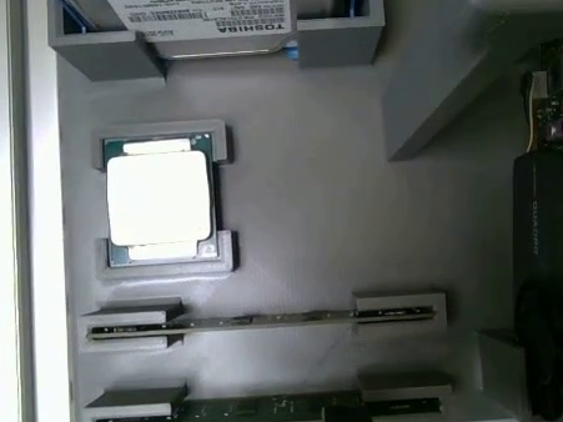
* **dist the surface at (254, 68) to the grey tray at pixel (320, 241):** 3.3 inches
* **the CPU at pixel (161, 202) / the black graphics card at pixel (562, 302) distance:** 6.0 inches
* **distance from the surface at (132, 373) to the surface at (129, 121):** 4.4 inches
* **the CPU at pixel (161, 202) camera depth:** 8.1 inches
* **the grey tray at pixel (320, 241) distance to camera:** 8.5 inches
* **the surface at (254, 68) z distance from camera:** 8.8 inches
